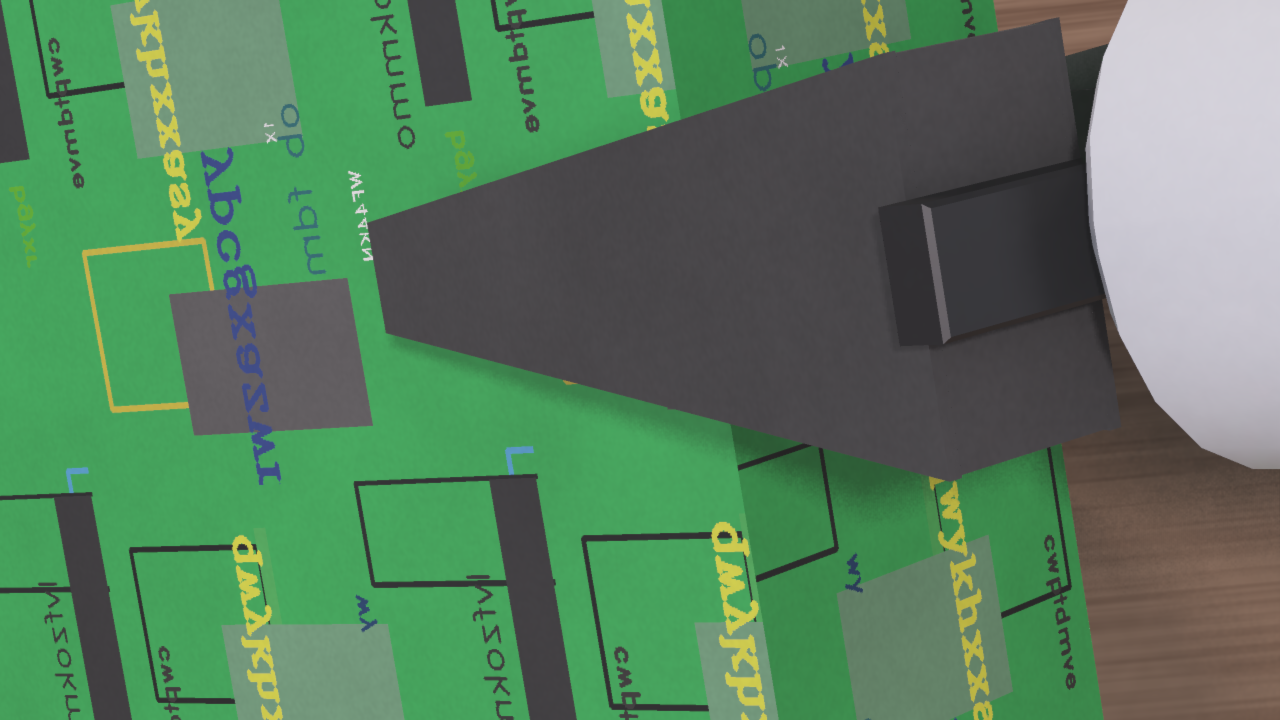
Question: Say whether pixel (462, 418) is located less than 760 millimetres from the camera that shot this. Answer yes or no.
Answer: Yes.

Question: I want to know how far pixel (873, 693) is from the camera. No need to be exact. Spell it out.
Answer: Four hundred fifteen millimetres.

Question: I'd like to know the distance between pixel (1173, 118) and pixel (33, 661). No need to be exact. Spell it out.
Answer: Two hundred eighteen millimetres.

Question: How far are pixel (462, 418) and pixel (873, 693) from each other? No need to be exact. Spell it out.
Answer: Fifty-six millimetres.

Question: Depth check: which is nearer the camera, pixel (1120, 378) or pixel (33, 661)?
Answer: Pixel (33, 661).

